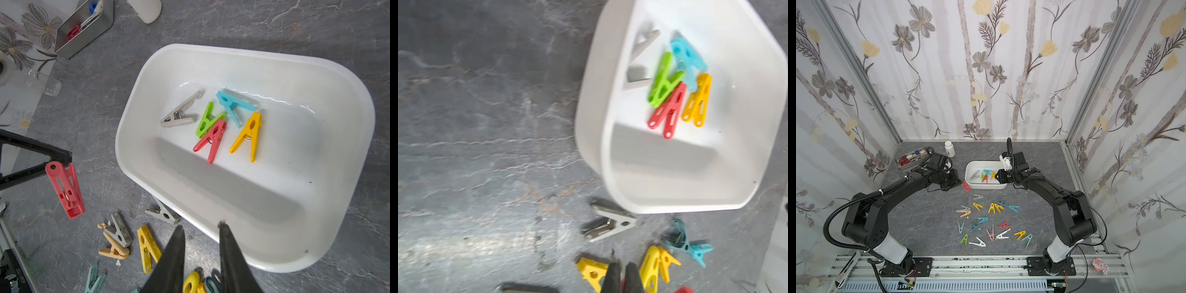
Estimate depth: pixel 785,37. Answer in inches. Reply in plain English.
Around 13.6 inches.
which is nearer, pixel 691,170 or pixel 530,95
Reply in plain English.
Pixel 530,95 sits closer.
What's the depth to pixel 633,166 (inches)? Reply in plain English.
Around 8.7 inches.
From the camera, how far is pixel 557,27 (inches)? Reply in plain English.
It's roughly 6.4 inches from the lens.
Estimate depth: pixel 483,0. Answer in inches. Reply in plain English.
Somewhere near 5.4 inches.
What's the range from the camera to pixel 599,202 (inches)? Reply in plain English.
Somewhere near 8.5 inches.
